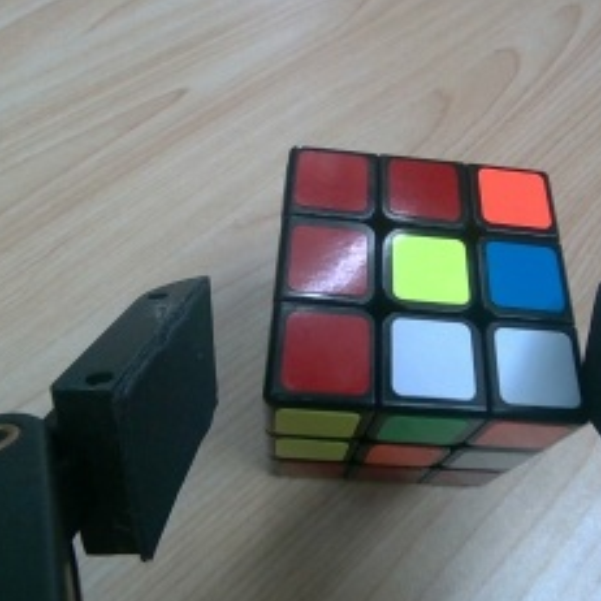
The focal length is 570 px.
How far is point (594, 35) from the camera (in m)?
0.241
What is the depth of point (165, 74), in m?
0.202
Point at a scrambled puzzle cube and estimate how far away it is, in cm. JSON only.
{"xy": [422, 373], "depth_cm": 9.6}
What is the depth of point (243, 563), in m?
0.130
